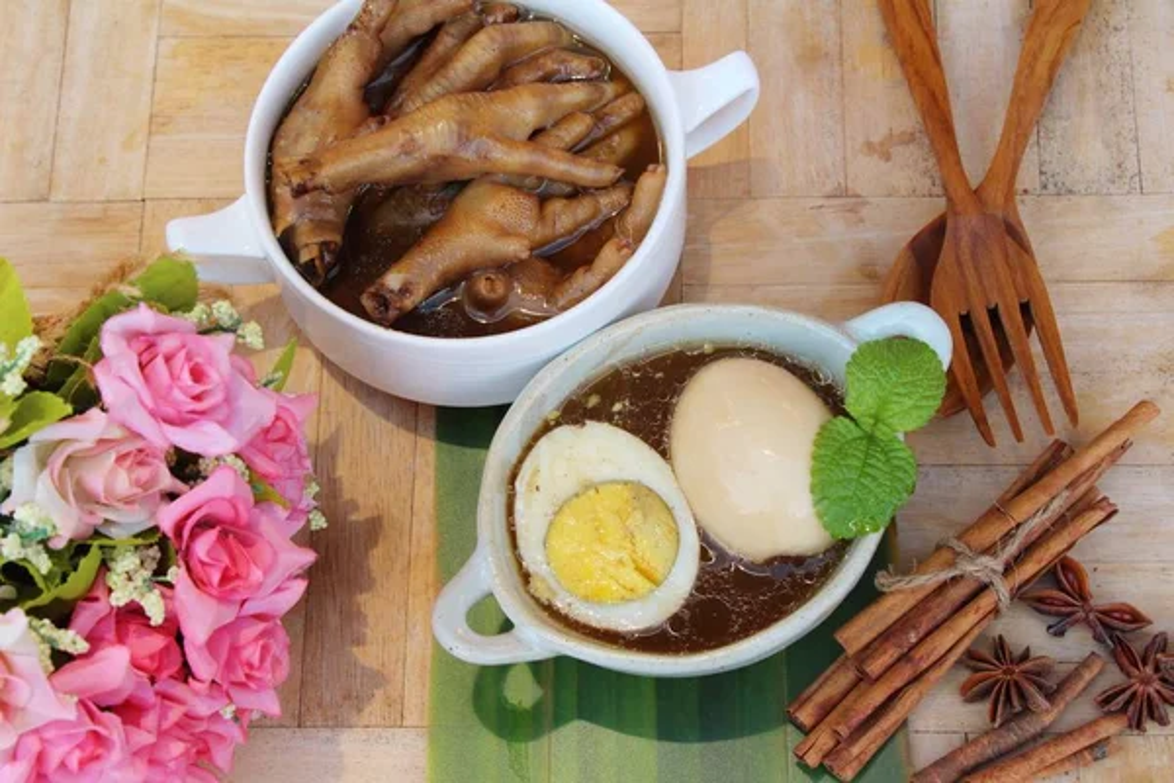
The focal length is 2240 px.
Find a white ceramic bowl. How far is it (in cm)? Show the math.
Pixel: (562, 386)
Edges: (452, 652), (914, 304)
Size in pixels = √((914 − 452)² + (652 − 304)²) = 578 px
Actual size ≈ 15.0 cm
Distance = focal length × actual size / size in pixels = 2240 × 15.0 / 578 = 58.1 cm
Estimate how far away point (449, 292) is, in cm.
58.8
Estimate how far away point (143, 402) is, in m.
0.514
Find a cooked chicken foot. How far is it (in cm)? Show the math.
Pixel: (464, 141)
Edges: (280, 173), (613, 94)
Size in pixels = √((613 − 280)² + (173 − 94)²) = 342 px
Actual size ≈ 8.7 cm
Distance = focal length × actual size / size in pixels = 2240 × 8.7 / 342 = 57.0 cm
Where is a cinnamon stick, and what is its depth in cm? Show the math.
Pixel: (996, 525)
Edges: (840, 643), (1153, 404)
Size in pixels = √((1153 − 840)² + (643 − 404)²) = 394 px
Actual size ≈ 10.5 cm
Distance = focal length × actual size / size in pixels = 2240 × 10.5 / 394 = 59.7 cm
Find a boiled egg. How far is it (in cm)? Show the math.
Pixel: (750, 457)
Edges: (726, 359), (775, 556)
Size in pixels = √((775 − 726)² + (556 − 359)²) = 203 px
Actual size ≈ 5.3 cm
Distance = focal length × actual size / size in pixels = 2240 × 5.3 / 203 = 58.5 cm
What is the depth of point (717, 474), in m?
0.579
